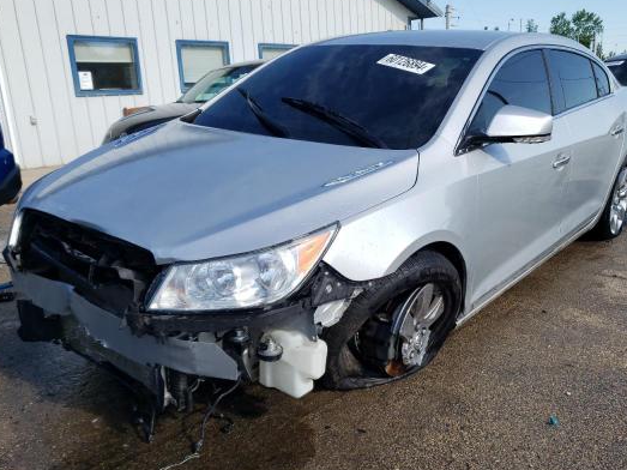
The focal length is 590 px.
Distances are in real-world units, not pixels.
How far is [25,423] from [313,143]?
5.89ft

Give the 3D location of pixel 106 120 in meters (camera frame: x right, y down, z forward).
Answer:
(-3.63, -2.00, 10.56)

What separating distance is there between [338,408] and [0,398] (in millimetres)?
1618

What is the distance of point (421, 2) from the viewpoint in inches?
565

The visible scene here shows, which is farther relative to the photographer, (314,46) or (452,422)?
(314,46)

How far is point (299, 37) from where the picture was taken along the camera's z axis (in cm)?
1301

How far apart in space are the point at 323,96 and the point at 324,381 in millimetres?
1510

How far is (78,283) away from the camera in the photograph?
90.5 inches

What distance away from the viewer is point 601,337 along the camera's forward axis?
331 cm

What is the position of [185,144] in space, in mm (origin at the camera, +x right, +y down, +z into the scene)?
(-641, -452, 2997)

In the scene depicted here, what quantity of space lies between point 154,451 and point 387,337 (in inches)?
41.5

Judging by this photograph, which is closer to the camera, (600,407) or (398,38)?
(600,407)

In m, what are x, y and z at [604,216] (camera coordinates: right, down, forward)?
(2.40, -0.15, 4.82)

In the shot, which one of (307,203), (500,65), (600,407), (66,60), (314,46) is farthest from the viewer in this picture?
(66,60)

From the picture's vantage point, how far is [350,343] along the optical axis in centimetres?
250

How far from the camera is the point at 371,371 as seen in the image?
8.47 ft

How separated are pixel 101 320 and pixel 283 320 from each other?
0.70m

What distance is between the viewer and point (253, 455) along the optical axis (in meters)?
2.35

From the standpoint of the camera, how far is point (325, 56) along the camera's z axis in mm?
3479

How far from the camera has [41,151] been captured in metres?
9.92

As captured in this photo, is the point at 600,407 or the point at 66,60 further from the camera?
the point at 66,60

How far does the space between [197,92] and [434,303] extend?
244 inches

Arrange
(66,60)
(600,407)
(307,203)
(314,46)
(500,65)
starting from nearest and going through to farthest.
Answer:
(307,203) → (600,407) → (500,65) → (314,46) → (66,60)
